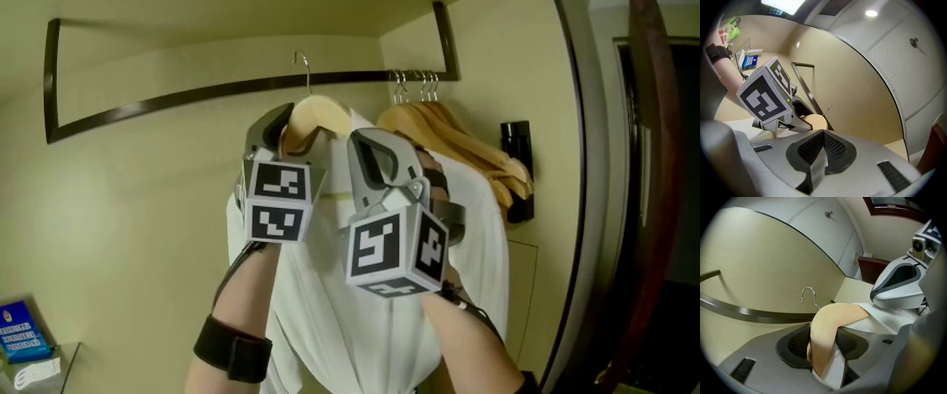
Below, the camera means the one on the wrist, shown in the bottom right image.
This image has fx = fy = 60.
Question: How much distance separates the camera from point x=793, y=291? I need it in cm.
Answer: It's 29.2 cm away.

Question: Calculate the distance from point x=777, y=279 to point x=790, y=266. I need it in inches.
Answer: They're about 3.2 in apart.

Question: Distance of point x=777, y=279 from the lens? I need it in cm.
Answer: I'd estimate 21.9 cm.

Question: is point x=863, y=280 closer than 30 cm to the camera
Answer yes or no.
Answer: No

